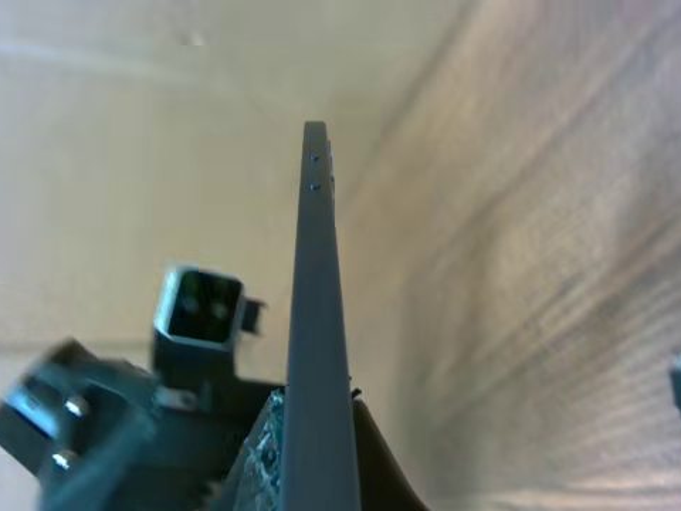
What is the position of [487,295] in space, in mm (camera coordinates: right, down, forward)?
(123, 34, 389)

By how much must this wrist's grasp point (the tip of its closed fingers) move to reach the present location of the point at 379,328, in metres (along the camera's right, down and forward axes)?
(0.048, 0.052, 0.450)

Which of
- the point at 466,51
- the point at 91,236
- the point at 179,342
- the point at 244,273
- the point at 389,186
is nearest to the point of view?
the point at 179,342

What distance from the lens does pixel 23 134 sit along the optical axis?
1.449 feet

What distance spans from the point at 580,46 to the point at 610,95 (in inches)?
1.80

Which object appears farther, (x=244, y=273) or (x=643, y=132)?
(x=244, y=273)

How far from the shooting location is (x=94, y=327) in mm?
826

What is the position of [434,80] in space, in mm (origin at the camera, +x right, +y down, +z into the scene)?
(93, -174, 457)

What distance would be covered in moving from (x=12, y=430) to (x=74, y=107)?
29.9 centimetres

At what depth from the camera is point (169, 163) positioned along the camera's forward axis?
0.513 m

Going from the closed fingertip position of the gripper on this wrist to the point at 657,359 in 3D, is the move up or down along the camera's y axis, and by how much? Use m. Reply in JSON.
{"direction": "down", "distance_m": 0.026}

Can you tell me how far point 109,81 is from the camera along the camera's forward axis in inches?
16.14

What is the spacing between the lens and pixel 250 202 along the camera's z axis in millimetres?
596

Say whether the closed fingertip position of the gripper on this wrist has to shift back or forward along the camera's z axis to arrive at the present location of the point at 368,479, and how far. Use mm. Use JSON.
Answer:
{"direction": "back", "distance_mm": 34}

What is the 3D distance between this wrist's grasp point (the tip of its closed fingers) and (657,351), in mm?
254

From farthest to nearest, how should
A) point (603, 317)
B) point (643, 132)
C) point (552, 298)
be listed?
1. point (552, 298)
2. point (603, 317)
3. point (643, 132)

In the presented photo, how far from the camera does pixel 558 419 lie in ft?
1.066

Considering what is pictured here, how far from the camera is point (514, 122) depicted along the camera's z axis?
0.366 metres

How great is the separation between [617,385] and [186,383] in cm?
26.0

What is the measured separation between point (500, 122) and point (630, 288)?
16.8cm

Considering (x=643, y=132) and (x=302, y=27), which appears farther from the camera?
(x=302, y=27)

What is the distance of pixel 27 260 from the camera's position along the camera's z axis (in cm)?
62.0

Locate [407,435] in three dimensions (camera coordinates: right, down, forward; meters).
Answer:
(0.071, 0.189, 0.487)

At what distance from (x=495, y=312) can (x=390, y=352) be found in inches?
6.69

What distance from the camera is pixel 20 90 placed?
40.1cm

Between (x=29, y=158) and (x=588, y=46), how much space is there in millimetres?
518

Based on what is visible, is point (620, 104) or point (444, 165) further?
point (444, 165)
